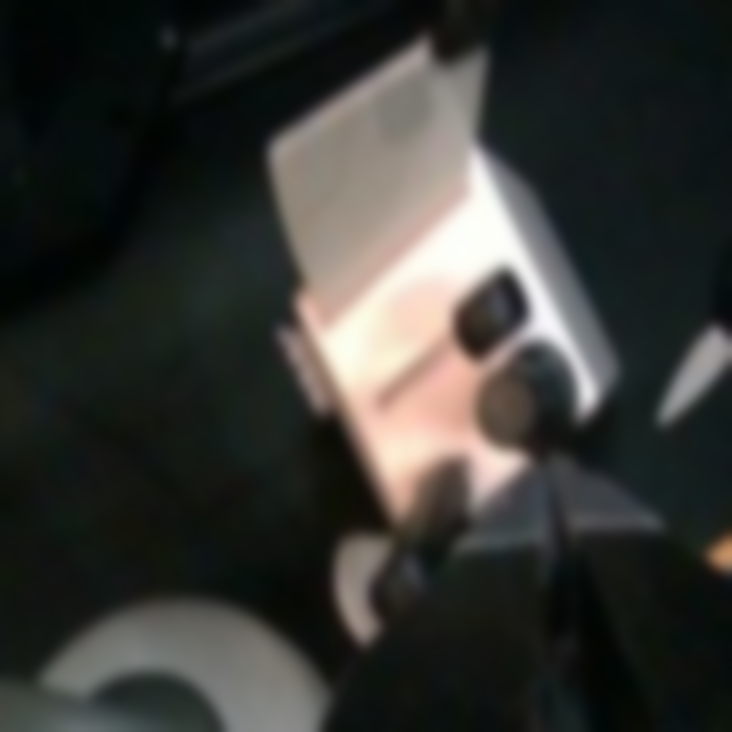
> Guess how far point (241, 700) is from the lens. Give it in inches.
Approximately 11.5 in.
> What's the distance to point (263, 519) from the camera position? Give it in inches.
Roughly 14.7 in from the viewpoint.
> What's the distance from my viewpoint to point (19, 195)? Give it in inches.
It's 16.1 in away.
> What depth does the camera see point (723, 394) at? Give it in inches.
15.3 in from the camera.
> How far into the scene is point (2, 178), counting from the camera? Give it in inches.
Somewhere near 16.2 in.
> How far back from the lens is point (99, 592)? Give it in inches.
14.4 in.
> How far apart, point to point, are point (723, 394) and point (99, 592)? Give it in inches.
I get 10.7 in.
